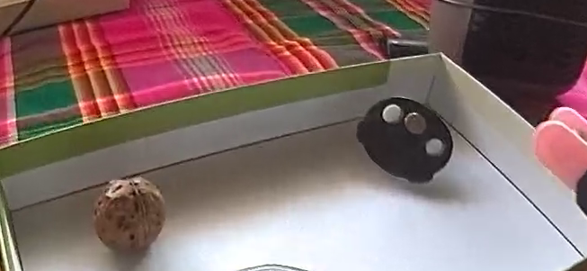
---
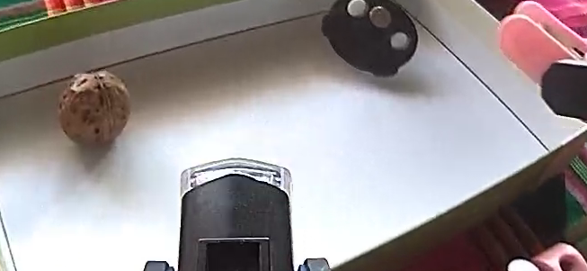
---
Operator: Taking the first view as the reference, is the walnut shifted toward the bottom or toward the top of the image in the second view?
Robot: toward the top
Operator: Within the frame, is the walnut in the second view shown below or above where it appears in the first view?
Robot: above
